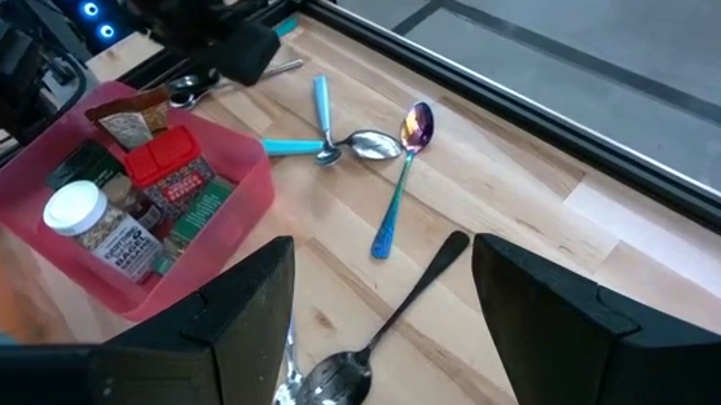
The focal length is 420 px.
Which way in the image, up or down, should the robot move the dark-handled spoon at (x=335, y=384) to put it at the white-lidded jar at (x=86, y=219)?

up

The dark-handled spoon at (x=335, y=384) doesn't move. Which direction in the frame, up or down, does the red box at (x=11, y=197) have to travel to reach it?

down

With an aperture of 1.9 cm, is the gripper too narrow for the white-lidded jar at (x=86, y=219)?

Yes

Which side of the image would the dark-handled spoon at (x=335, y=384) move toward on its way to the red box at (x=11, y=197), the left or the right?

left

